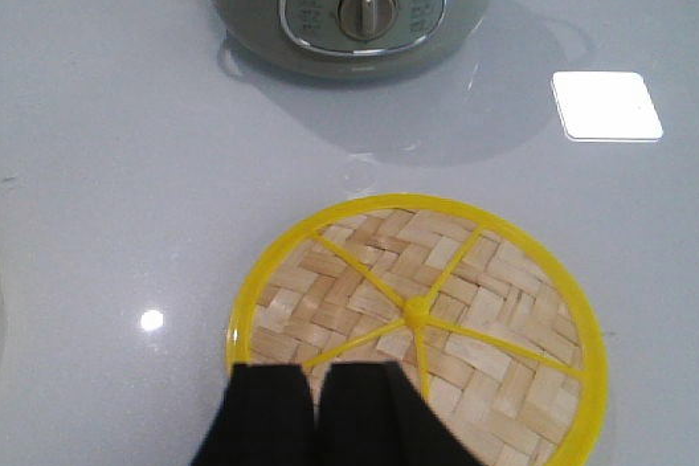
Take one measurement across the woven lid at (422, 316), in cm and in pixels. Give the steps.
Real size ~ 21.6 cm
Edge pixels: (271, 246), (604, 401)
Size in pixels = sqrt((604 - 271)**2 + (401 - 246)**2) = 367 px
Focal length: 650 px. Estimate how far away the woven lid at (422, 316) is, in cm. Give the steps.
Depth = focal length * real size / size in pixels = 650 * 21.6 / 367 = 38.3 cm
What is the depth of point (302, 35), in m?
0.49
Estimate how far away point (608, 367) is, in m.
0.40
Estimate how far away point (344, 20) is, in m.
0.47
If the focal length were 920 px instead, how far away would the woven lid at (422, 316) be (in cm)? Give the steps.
Depth = focal length * real size / size in pixels = 920 * 21.6 / 367 = 54.1 cm
